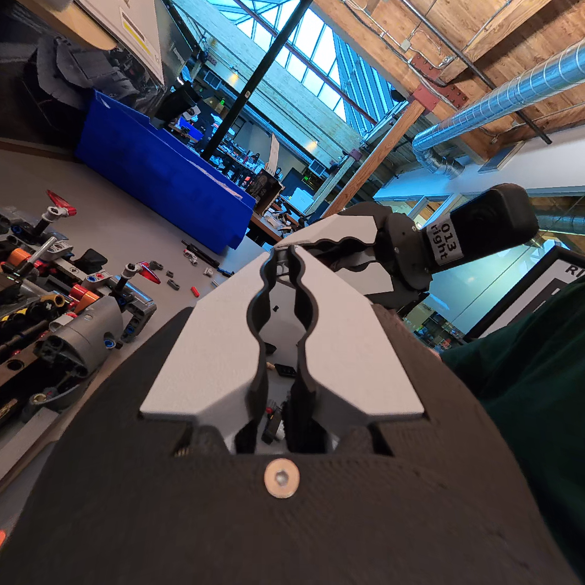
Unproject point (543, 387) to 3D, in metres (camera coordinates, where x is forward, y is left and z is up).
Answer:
(0.317, -0.265, -0.100)

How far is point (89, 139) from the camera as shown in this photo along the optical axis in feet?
1.345

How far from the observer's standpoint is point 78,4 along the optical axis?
18.6 cm

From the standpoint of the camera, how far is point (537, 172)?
115.08 inches

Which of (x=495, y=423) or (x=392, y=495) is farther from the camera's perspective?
(x=495, y=423)

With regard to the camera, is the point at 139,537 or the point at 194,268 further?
the point at 194,268

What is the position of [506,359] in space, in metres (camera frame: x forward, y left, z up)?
(0.379, -0.272, -0.084)

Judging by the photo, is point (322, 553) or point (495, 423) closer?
point (322, 553)

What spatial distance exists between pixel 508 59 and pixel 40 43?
4424 mm

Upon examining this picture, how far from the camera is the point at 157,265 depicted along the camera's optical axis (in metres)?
0.321

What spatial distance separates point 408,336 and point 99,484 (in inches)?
3.11

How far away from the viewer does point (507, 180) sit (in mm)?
3268

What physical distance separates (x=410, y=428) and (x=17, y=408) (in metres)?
0.167

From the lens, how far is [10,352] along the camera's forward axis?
12.8cm

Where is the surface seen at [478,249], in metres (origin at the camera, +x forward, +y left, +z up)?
(0.225, -0.144, 0.034)

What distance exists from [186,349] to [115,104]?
0.542 meters

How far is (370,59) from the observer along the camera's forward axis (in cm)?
364.0

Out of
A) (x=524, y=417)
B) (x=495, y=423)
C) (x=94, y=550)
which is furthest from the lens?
(x=495, y=423)

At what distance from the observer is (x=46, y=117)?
1.167ft

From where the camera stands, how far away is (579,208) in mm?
3083

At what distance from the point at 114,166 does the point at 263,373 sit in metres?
0.498

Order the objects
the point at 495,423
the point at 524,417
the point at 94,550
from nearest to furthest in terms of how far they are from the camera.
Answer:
1. the point at 94,550
2. the point at 524,417
3. the point at 495,423

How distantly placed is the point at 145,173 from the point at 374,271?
1.318 ft
